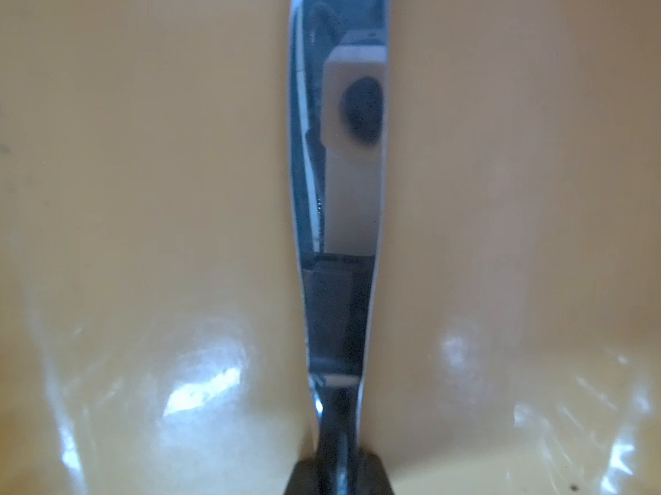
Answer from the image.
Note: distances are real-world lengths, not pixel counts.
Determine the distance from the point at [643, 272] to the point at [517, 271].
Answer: 2.3 cm
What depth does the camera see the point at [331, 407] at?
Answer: 8.0 cm
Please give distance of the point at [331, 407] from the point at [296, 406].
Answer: 0.7 cm
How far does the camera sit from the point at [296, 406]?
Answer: 8.0 cm
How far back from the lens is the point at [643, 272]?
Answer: 7.0 cm
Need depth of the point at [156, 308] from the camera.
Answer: 7.3 cm
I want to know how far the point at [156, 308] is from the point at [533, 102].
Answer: 7.4 cm
